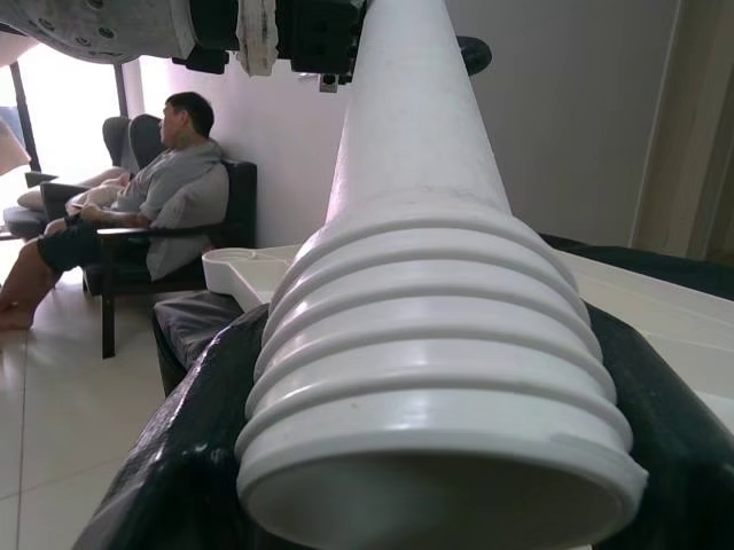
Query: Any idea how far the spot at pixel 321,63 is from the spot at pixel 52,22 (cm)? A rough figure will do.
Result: The estimated distance from the spot at pixel 52,22 to the spot at pixel 321,63 is 10 cm.
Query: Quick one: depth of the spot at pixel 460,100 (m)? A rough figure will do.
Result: Measured from the camera, the spot at pixel 460,100 is 0.10 m away.
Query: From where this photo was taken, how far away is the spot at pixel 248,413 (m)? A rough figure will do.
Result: From the lens, the spot at pixel 248,413 is about 0.06 m away.
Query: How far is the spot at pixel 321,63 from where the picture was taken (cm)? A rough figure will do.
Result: The spot at pixel 321,63 has a depth from the camera of 19 cm.
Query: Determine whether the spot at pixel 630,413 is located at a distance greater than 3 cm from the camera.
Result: yes
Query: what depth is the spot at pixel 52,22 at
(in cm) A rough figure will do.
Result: Along the camera's viewing axis, the spot at pixel 52,22 is 17 cm out.
